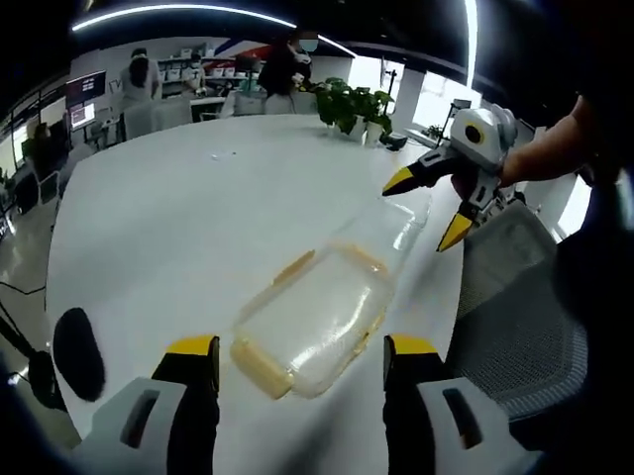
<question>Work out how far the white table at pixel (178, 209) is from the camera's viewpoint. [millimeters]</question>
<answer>about 288 mm</answer>
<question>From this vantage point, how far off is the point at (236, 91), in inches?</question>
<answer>about 79 in</answer>
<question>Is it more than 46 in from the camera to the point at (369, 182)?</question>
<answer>no</answer>
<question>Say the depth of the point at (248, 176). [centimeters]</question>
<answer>about 41 cm</answer>
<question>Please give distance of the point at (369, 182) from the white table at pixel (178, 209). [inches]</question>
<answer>about 17 in</answer>
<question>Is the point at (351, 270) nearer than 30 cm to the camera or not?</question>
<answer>yes</answer>
